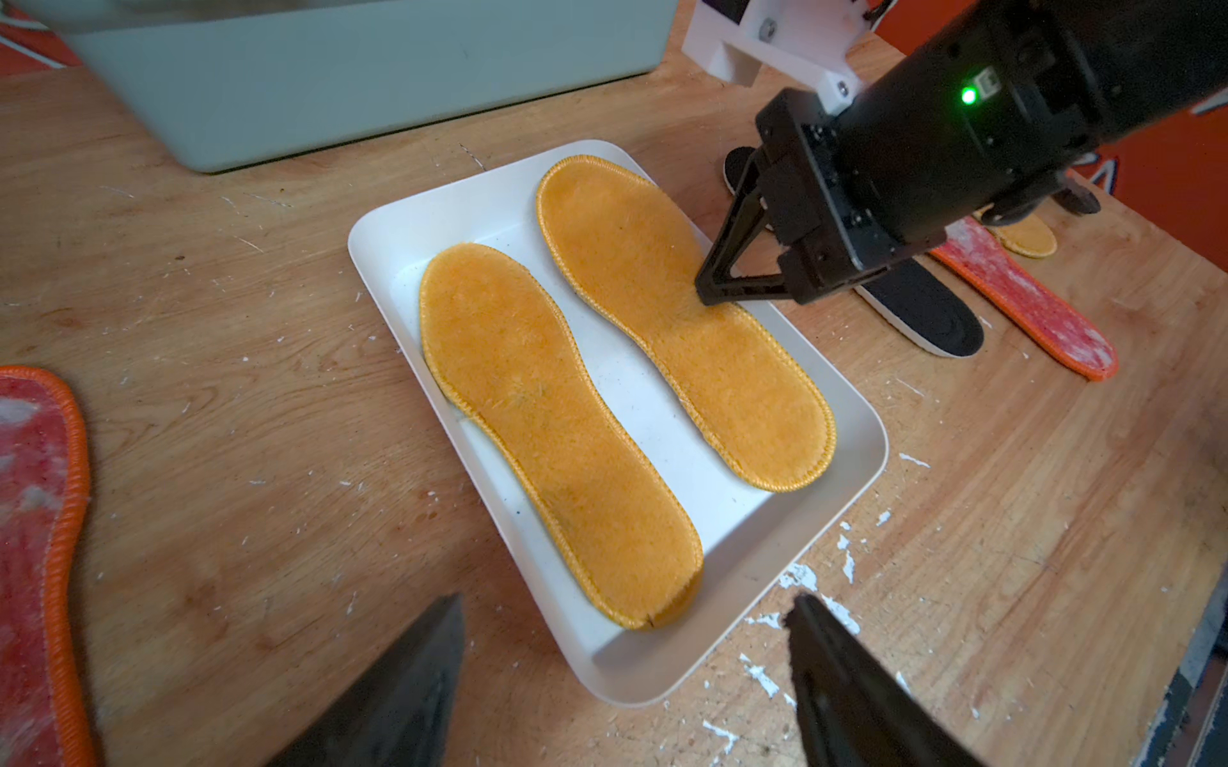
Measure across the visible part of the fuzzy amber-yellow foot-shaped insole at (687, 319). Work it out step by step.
Actual span ~ 24.5 cm
Edges: (554, 167), (822, 472)
Span in the image = sqrt((822 - 554)**2 + (472 - 167)**2) = 406 px
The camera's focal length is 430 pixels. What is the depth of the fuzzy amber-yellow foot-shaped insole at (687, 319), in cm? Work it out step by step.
Depth = focal length * actual span / span in the image = 430 * 24.5 / 406 = 25.9 cm
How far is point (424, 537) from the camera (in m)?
0.205
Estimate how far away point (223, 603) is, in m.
0.182
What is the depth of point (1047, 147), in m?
0.127
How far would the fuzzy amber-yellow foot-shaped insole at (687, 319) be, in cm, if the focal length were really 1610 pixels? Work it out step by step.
Depth = focal length * actual span / span in the image = 1610 * 24.5 / 406 = 97.2 cm
